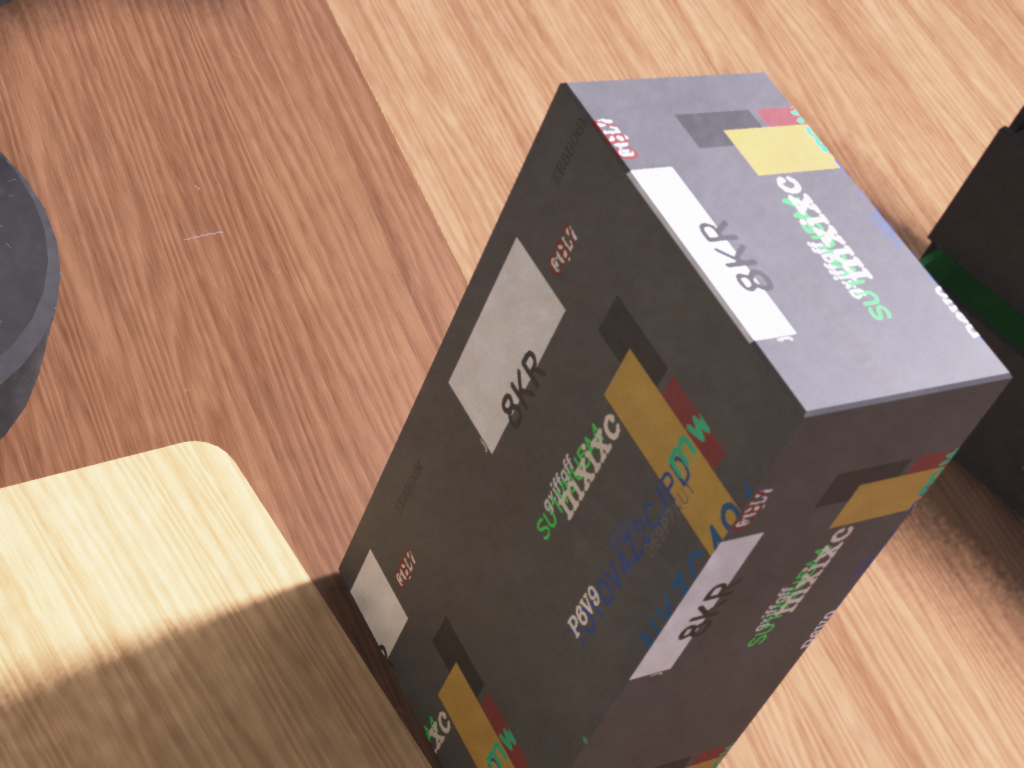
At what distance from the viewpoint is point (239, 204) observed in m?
0.59

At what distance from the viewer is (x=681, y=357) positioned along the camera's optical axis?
37.4 cm

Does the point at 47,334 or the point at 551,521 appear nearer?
the point at 551,521

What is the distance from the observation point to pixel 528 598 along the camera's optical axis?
0.43m

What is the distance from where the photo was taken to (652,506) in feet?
1.27

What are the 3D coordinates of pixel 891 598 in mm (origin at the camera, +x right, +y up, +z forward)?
(372, -210, 1852)

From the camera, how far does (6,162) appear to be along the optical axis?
519 millimetres

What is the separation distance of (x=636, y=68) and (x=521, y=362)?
77.97 inches

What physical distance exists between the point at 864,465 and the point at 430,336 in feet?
0.75

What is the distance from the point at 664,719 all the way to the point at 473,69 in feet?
6.09

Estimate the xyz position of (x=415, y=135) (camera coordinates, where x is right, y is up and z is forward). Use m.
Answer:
(-0.107, 0.276, 2.103)

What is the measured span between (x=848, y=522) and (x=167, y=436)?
20.6 cm

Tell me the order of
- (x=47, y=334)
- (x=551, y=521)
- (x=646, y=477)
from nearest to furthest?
1. (x=646, y=477)
2. (x=551, y=521)
3. (x=47, y=334)

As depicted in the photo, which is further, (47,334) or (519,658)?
(47,334)

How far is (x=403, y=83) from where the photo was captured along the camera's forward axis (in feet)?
7.10

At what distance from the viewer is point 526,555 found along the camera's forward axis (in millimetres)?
429

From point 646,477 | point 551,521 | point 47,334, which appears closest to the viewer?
point 646,477

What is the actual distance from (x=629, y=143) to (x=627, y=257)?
24mm

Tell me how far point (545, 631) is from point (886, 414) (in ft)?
0.34

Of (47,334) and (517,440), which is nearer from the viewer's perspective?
(517,440)

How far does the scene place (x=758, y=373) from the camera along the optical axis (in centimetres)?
35.6

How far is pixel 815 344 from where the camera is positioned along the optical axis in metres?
0.36

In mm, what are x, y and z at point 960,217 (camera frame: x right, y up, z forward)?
(464, 172, 1956)
